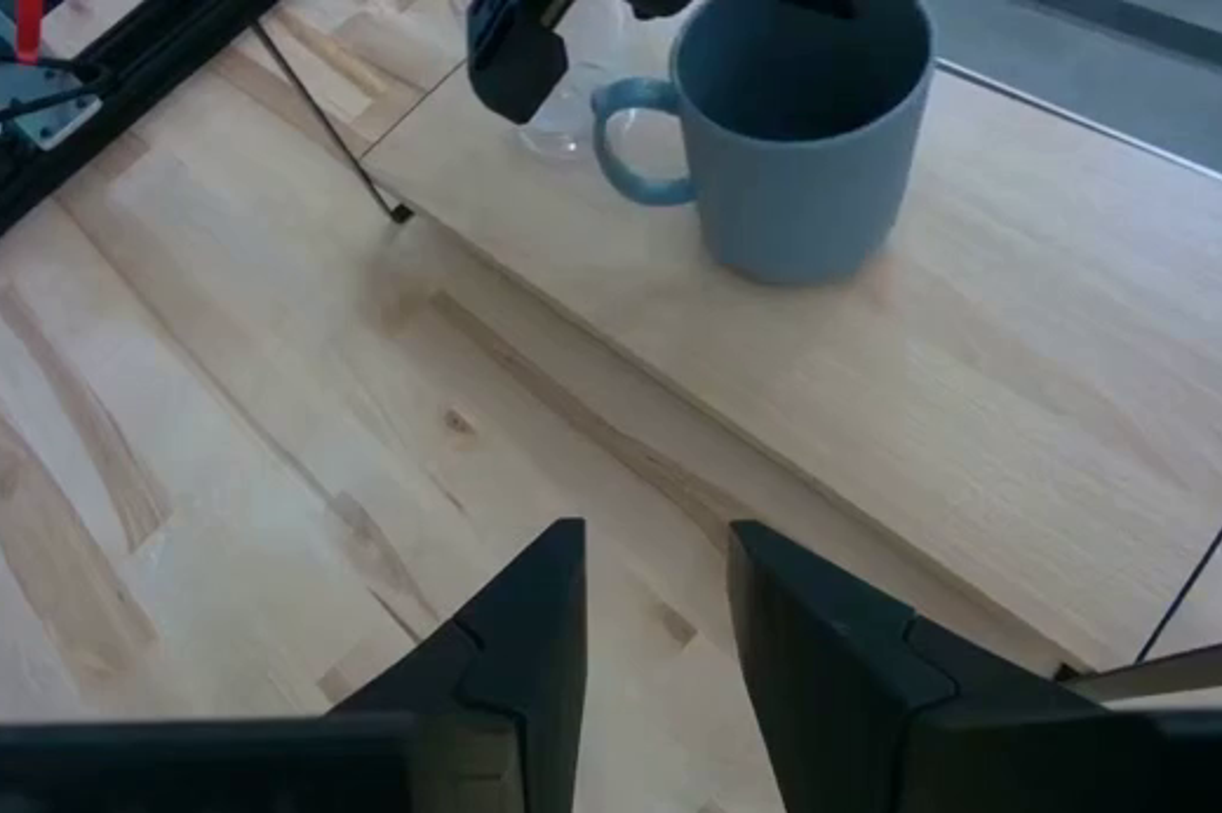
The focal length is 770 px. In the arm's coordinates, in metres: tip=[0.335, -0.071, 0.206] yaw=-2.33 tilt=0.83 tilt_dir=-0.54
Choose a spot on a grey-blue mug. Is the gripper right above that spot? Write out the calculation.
Grey-blue mug: pixel (797, 85)
Spot straight below the gripper: (765, 702)
Gap right in the image: about 0.036 m
Gap up in the image: about 0.209 m
Image right, in the arm's axes = (cos(yaw), sin(yaw)) = (cos(-2.33), sin(-2.33)) = (-0.688, -0.725)
Image up, in the arm's axes = (-sin(yaw), cos(yaw)) = (0.725, -0.688)
Move = gap right * image right + gap up * image up = 0.036 * (-0.688, -0.725) + 0.209 * (0.725, -0.688) = (0.127, -0.170) m
Target = tip + move = (0.335, -0.071) + (0.127, -0.170) = (0.462, -0.241) m
Length of the move = sqrt(0.127^2 + (-0.170)^2) = 0.212 m
Lined up (within 0.02 m)? 0.212 >= 0.02, so no
